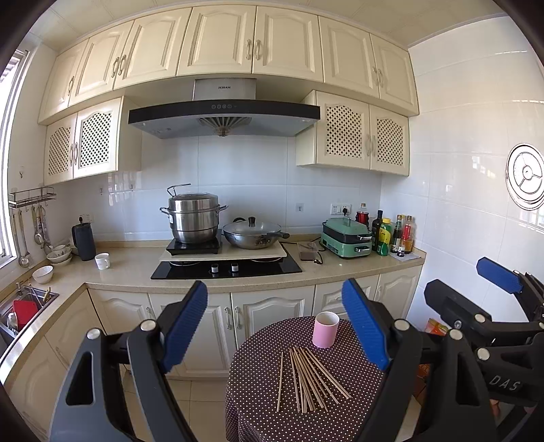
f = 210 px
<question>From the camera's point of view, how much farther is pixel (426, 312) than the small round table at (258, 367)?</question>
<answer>503 mm</answer>
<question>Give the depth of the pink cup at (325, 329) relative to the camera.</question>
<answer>598 mm</answer>
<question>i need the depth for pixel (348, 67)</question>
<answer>856 mm</answer>
